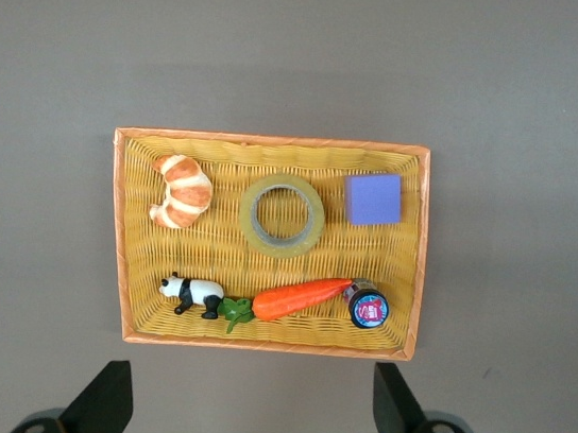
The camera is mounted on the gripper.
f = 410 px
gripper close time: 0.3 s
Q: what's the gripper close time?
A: 0.3 s
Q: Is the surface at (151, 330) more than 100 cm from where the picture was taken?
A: No.
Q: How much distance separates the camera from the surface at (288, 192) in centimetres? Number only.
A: 58
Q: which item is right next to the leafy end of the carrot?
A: The toy panda is next to the carrot's leafy end.
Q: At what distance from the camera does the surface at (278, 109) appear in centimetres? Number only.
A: 57
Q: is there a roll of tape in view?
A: Yes, there's a roll of tape in view.
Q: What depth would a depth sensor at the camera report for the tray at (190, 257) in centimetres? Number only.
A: 59
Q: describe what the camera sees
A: A wicker basket on a grey surface holds a toy croissant, a roll of tape, a purple block, a toy panda, a toy carrot and a small dark-lidded jar, with two black gripper fingers at the bottom edge.
